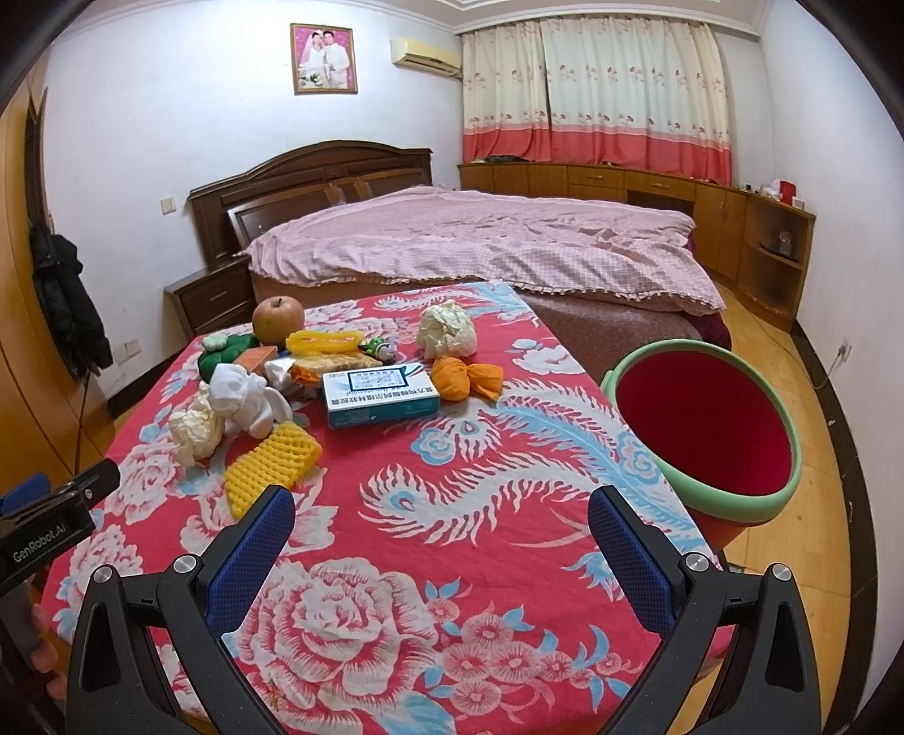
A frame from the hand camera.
Operator: If you covered the right half of this photo with your hand, would most of the apple still be visible?
Robot: yes
Operator: Measuring sideways from the apple, which edge of the frame, left or right, could a ruler reach in the shortest distance?
Robot: left
